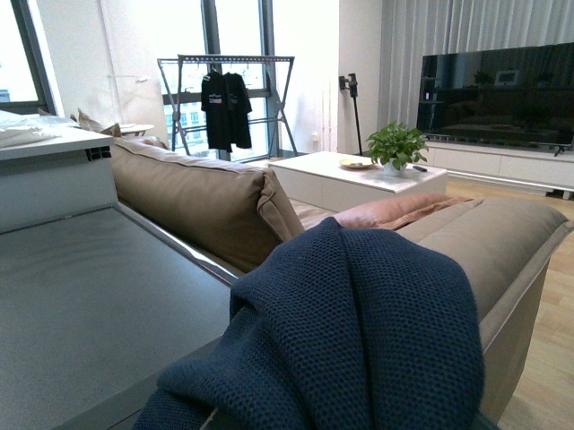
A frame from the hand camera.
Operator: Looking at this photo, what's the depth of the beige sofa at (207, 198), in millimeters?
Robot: About 691 mm from the camera.
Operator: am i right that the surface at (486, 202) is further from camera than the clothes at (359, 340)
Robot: yes
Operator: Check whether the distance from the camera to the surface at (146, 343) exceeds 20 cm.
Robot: yes
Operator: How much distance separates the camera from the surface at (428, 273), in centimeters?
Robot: The camera is 7.0 cm from the surface at (428, 273).
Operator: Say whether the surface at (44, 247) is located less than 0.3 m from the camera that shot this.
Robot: no
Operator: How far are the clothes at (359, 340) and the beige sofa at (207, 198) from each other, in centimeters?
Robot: That's roughly 65.1 cm.
